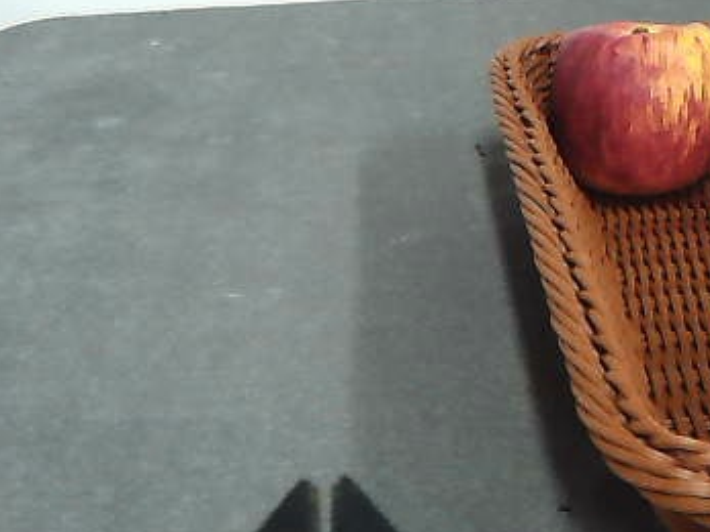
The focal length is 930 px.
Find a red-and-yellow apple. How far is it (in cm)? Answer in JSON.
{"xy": [641, 89], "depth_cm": 35.8}
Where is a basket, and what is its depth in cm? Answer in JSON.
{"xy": [672, 291], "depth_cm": 33.8}
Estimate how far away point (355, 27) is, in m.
0.657
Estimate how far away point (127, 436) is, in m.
0.310
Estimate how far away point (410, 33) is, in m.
0.639
